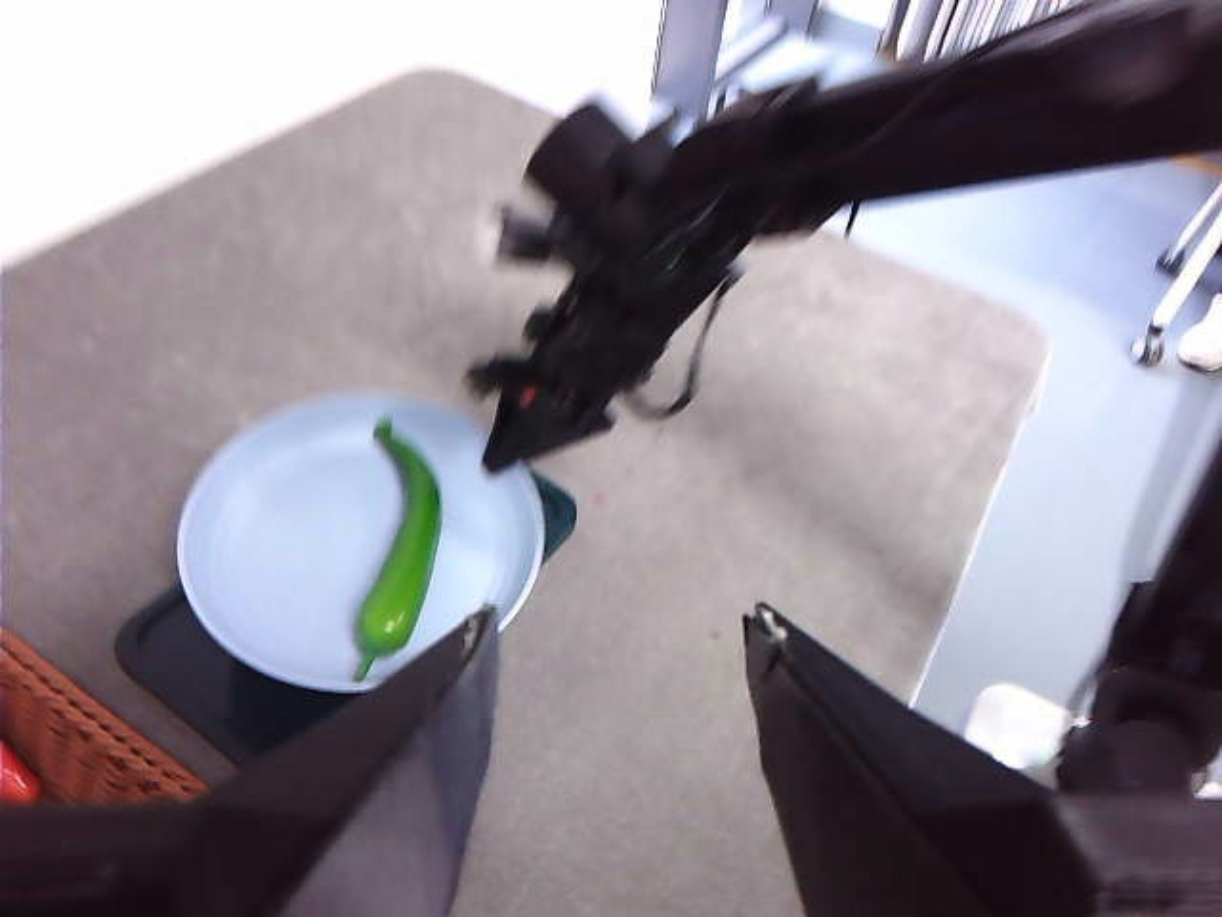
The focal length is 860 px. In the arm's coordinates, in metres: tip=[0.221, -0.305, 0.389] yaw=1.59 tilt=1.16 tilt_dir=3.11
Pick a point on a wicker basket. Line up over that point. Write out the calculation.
Wicker basket: pixel (86, 755)
Where the gripper would land: below the picture
Error right in the picture ~ -0.232 m
Error up in the picture ~ 0.128 m
Picture right, in the arm's axes = (cos(yaw), sin(yaw)) = (cos(1.59), sin(1.59)) = (-0.019, 1.000)
Picture up, in the arm's axes = (-sin(yaw), cos(yaw)) = (-1.000, -0.019)
Move = error right * picture right + error up * picture up = -0.232 * (-0.019, 1.000) + 0.128 * (-1.000, -0.019) = (-0.124, -0.234) m
Goal = tip + move = (0.221, -0.305) + (-0.124, -0.234) = (0.097, -0.539) m
Distance to move = sqrt((-0.124)**2 + (-0.234)**2) = 0.265 m
Already lined up (within 0.02 m)? 0.265 >= 0.02, so no
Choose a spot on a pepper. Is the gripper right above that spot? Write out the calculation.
Pepper: pixel (392, 606)
Where the gripper would land: below the picture
Error right in the picture ~ -0.109 m
Error up in the picture ~ 0.244 m
Picture right, in the arm's axes = (cos(yaw), sin(yaw)) = (cos(1.59), sin(1.59)) = (-0.019, 1.000)
Picture up, in the arm's axes = (-sin(yaw), cos(yaw)) = (-1.000, -0.019)
Move = error right * picture right + error up * picture up = -0.109 * (-0.019, 1.000) + 0.244 * (-1.000, -0.019) = (-0.242, -0.114) m
Goal = tip + move = (0.221, -0.305) + (-0.242, -0.114) = (-0.021, -0.419) m
Distance to move = sqrt((-0.242)**2 + (-0.114)**2) = 0.268 m
Lined up (within 0.02 m)? 0.268 >= 0.02, so no
